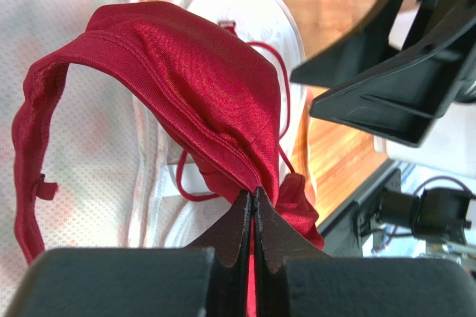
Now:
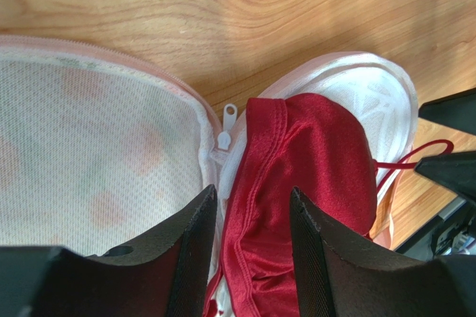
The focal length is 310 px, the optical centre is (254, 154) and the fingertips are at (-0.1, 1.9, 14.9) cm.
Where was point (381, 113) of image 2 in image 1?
[276, 43]
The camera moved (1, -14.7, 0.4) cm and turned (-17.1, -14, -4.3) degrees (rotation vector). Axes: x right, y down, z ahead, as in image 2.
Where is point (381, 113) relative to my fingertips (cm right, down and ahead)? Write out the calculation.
Match in image 1: (276, 43)
Lens distortion: small
Corrected for the turn = (276, 43) rotated by (17.1, 14, 4.3) degrees = (382, -84)
Disparity in y = -84 - 113 = -197 px
Pixels from centre = -84 - 154 = -238 px
Depth = (focal length * move down - pixels from centre * move ahead) / disparity = (310 * (-14.7) - (-238) * 0.4) / (-197) = (-4557 - (-95.2)) / (-197) = -4461.8 / (-197) = 22.6 cm
Right of the camera = (x - centre x) * depth / focal length = (381 - 254) * 22.6 / 310 = 9.3 cm
Down from the camera = (y - centre y) * depth / focal length = (113 - 154) * 22.6 / 310 = -3.0 cm
Offset = (right, down, depth) - fingertips = (9.3, -3.0, 22.6) - (-0.1, 1.9, 14.9) = (9.4, -4.9, 7.7) cm
Between the fingers? no
